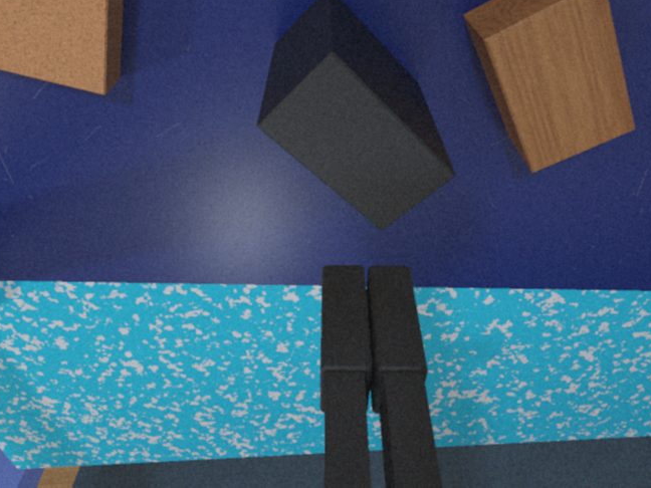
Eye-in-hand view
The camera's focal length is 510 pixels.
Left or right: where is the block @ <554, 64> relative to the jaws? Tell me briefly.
Going by the photo, right.
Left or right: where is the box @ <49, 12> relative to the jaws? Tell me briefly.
Going by the photo, left.
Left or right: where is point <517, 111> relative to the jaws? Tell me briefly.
Going by the photo, right.
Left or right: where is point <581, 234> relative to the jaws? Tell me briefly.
Going by the photo, right.
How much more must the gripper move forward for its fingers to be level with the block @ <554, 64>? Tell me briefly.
The block @ <554, 64>: 12.5cm.
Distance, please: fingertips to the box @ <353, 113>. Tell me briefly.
It measures 7.2cm.
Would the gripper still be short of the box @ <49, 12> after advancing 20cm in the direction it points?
no
